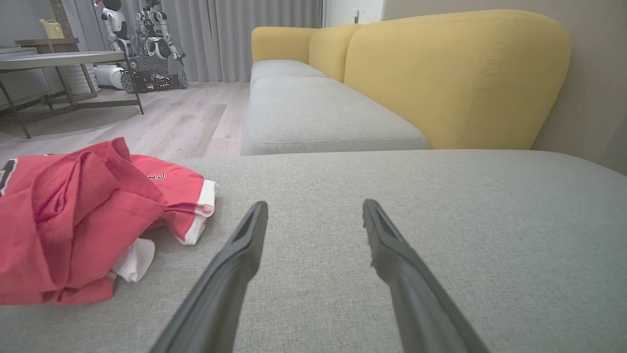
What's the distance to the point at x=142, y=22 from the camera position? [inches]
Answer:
about 103.2 in
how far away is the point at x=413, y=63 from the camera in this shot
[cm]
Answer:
about 85.7 cm
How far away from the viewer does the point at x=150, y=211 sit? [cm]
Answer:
about 20.7 cm
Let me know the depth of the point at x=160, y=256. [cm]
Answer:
about 24.4 cm
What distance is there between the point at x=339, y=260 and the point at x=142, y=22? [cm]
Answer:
about 366.3 cm
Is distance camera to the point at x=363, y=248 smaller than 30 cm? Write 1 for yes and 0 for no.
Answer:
1
